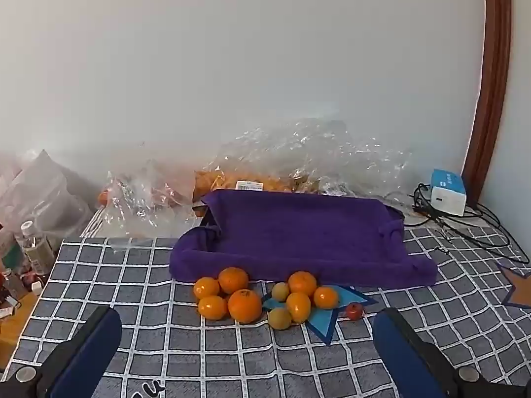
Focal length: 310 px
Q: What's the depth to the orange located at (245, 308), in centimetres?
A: The depth is 35.4 cm.
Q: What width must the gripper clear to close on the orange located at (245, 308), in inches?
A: I'd say 1.6 in.
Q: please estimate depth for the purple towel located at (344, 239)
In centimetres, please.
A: 50.6 cm.
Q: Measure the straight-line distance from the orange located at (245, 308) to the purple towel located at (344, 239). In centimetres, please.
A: Approximately 23.8 cm.
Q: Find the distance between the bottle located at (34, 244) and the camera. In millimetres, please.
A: Its depth is about 496 mm.
